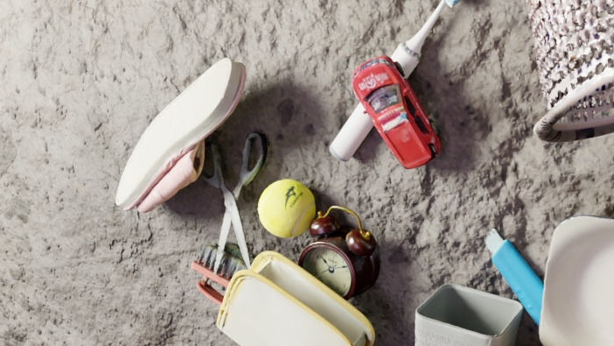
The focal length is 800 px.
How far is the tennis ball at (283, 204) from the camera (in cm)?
90.4
